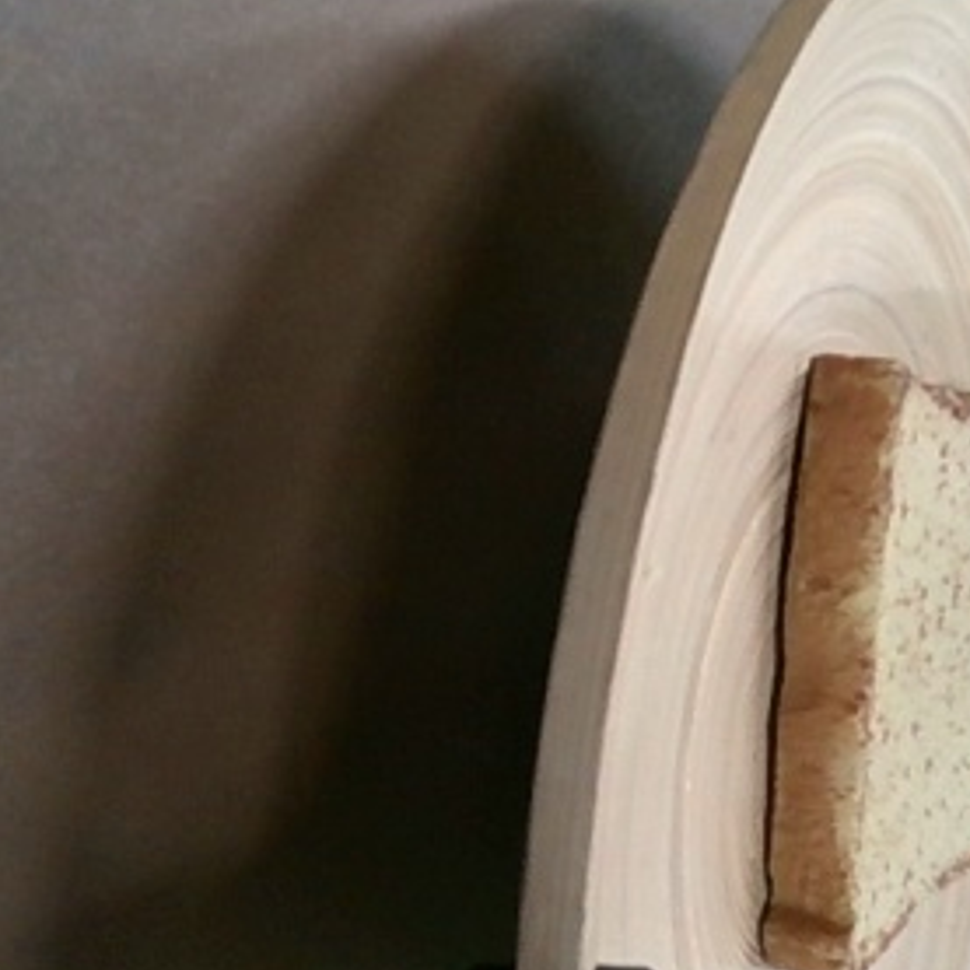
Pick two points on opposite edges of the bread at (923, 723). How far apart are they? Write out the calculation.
Real size ~ 10.5 cm
Endpoints: (903, 925), (956, 392)
Apparent size = sqrt((956 - 903)**2 + (925 - 392)**2) = 536 px
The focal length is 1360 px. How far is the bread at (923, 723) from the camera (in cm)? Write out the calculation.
Depth = focal length * real size / apparent size = 1360 * 10.5 / 536 = 26.6 cm
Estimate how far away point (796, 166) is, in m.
0.199
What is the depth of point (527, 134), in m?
0.207
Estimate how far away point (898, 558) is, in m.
0.242
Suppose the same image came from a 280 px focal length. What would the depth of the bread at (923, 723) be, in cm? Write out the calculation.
Depth = focal length * real size / apparent size = 280 * 10.5 / 536 = 5.5 cm
